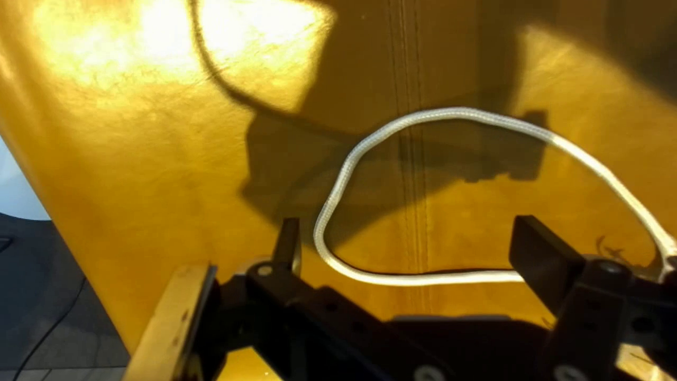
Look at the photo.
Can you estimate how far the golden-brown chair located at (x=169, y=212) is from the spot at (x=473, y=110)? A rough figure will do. ~18 centimetres.
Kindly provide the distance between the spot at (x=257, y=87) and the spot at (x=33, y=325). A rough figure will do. ~155 centimetres.
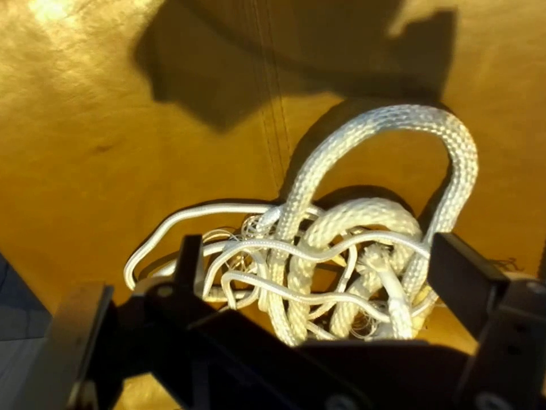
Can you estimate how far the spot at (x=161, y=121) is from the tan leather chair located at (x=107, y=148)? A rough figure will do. ~4 centimetres.
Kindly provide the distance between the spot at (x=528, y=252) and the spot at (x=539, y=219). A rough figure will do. ~3 centimetres.
